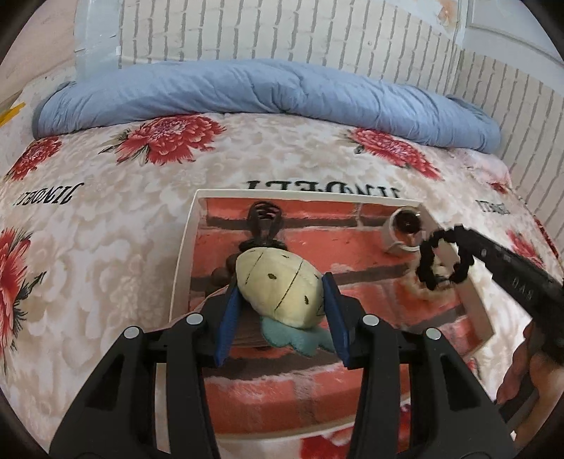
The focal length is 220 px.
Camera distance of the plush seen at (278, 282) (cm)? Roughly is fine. approx. 11 cm
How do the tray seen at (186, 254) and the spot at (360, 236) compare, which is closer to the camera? the tray seen at (186, 254)
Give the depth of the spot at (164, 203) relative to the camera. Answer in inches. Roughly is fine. approx. 10 in
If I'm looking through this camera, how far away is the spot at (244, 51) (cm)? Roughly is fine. approx. 71 cm
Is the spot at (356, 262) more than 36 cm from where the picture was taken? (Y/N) N
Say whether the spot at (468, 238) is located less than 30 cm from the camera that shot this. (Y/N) Y
